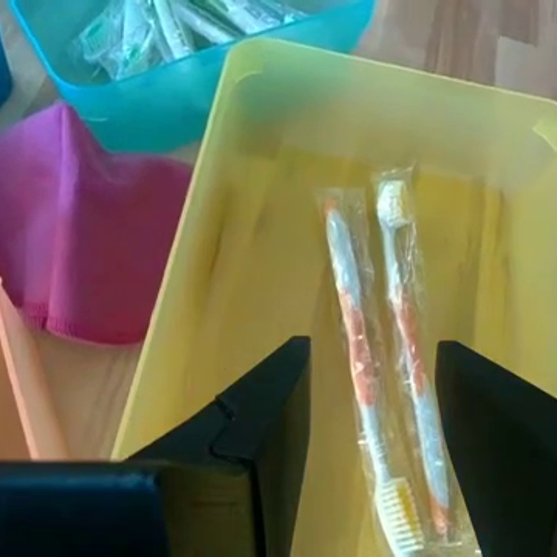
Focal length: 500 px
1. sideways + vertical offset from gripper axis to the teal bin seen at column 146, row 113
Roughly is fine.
It's 4 inches to the left and 2 inches up.
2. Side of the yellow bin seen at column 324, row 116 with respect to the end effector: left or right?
Left.
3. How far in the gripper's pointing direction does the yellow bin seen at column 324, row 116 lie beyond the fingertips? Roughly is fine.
8 inches.
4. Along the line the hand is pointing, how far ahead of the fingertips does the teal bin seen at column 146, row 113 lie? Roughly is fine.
7 inches.
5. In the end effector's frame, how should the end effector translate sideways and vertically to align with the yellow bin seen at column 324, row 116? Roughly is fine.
Left by 1 inch, up by 2 inches.
